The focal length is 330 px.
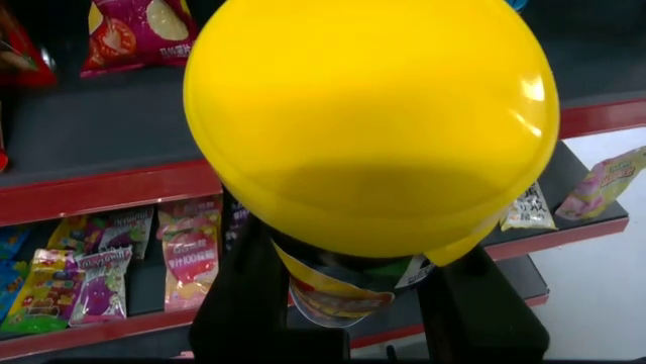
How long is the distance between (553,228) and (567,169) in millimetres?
194

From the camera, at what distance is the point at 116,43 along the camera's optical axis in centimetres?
39.6

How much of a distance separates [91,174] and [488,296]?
14.27 inches

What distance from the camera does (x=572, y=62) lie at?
0.44 metres

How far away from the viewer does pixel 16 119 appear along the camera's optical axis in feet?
1.22

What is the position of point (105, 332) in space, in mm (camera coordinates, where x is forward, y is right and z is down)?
(628, -423, 275)

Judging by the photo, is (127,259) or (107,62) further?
(127,259)

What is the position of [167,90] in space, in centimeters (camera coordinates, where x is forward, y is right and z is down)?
(40.4, -19.5, -12.1)

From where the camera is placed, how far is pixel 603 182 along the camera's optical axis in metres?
0.70

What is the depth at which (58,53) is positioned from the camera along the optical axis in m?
0.45

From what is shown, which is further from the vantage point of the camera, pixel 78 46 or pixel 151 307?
pixel 151 307

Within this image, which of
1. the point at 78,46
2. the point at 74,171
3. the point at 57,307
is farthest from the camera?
the point at 57,307

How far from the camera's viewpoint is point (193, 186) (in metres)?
0.33

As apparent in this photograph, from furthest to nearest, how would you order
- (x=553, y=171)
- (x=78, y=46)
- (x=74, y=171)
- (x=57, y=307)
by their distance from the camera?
(x=553, y=171), (x=57, y=307), (x=78, y=46), (x=74, y=171)

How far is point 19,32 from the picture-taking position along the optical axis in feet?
1.33

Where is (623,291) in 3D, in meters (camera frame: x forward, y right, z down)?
(1.186, 1.072, 0.369)

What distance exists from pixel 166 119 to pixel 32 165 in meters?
0.13

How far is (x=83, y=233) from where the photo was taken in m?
0.72

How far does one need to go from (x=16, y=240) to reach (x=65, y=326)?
10.09 inches

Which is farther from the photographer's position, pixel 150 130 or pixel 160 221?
pixel 160 221

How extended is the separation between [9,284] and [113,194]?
0.57m

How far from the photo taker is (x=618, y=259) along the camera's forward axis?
1.25 metres

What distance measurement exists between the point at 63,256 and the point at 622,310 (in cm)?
167.6
